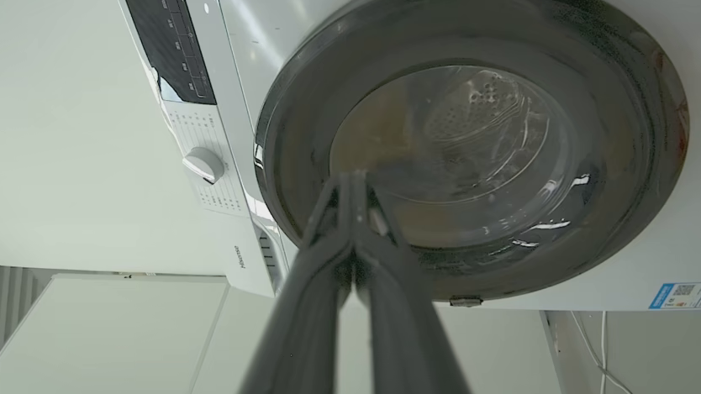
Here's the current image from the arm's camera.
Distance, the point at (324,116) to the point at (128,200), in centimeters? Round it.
roughly 120 centimeters
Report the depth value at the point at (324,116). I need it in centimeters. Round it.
roughly 46 centimeters
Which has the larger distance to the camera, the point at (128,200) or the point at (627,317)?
the point at (128,200)
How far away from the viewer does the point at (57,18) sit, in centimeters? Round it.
roughly 101 centimeters
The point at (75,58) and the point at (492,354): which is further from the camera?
the point at (492,354)
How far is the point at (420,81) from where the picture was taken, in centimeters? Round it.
roughly 49 centimeters
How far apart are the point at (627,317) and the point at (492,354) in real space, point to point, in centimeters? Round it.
roughly 47 centimeters
